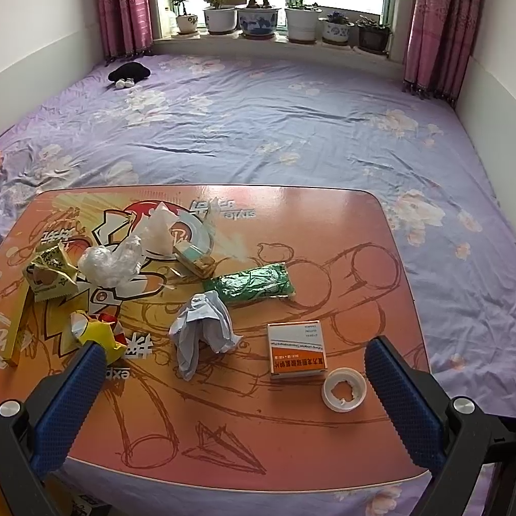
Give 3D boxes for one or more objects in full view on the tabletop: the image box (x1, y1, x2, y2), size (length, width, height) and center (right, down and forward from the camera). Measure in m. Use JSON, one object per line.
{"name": "crumpled gray paper", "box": [169, 291, 242, 381], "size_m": [0.054, 0.049, 0.056], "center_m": [-0.050, 0.067, 0.262]}
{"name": "small cardboard box", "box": [1, 279, 33, 367], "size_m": [0.100, 0.026, 0.018], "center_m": [-0.265, 0.077, 0.274]}
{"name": "clear crumpled plastic bag", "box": [77, 234, 145, 289], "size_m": [0.077, 0.033, 0.042], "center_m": [-0.157, 0.010, 0.318]}

